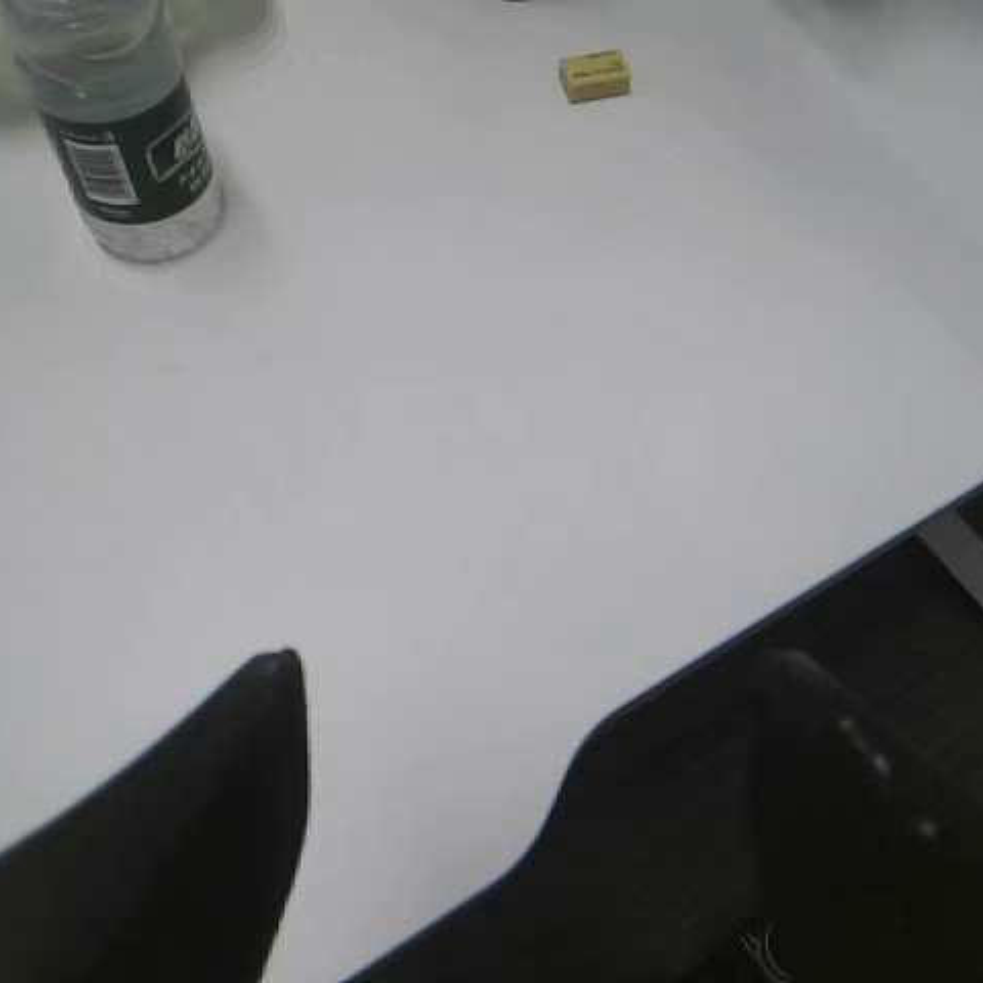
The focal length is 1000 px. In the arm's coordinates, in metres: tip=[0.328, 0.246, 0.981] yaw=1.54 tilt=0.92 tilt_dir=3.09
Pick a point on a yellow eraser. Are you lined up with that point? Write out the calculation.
Yellow eraser: pixel (590, 76)
Spot straight below the gripper: (486, 945)
Offset right in the picture ≈ 0.042 m
Offset up in the picture ≈ 0.383 m
Picture right, in the arm's axes = (cos(yaw), sin(yaw)) = (cos(1.54), sin(1.54)) = (0.031, 1.000)
Picture up, in the arm's axes = (-sin(yaw), cos(yaw)) = (-1.000, 0.031)
Move = offset right * picture right + offset up * picture up = 0.042 * (0.031, 1.000) + 0.383 * (-1.000, 0.031) = (-0.382, 0.054) m
Goal = tip + move = (0.328, 0.246) + (-0.382, 0.054) = (-0.054, 0.300) m
Length of the move = sqrt((-0.382)^2 + 0.054^2) = 0.386 m
Lined up (within 0.02 m)? 0.386 >= 0.02, so no
